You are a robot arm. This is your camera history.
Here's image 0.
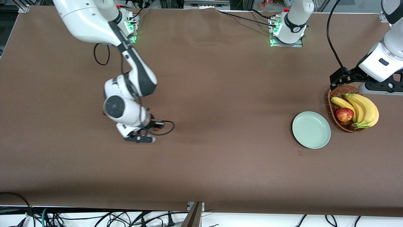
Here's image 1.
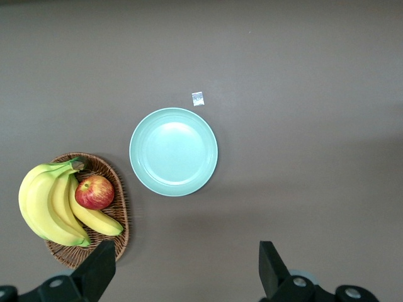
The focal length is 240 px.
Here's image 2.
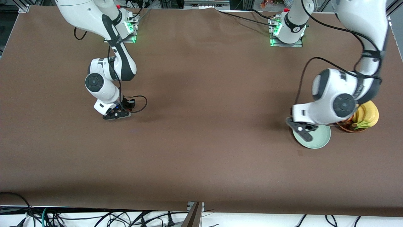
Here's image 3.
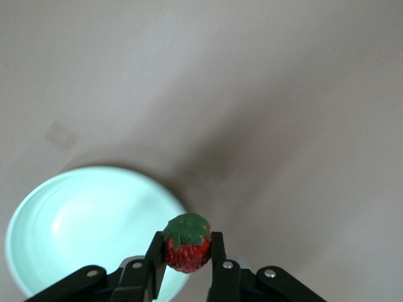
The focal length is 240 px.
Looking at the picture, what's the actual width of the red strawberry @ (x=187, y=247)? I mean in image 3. Approx. 2.6 cm
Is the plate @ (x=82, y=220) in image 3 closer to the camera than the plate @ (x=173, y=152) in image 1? Yes
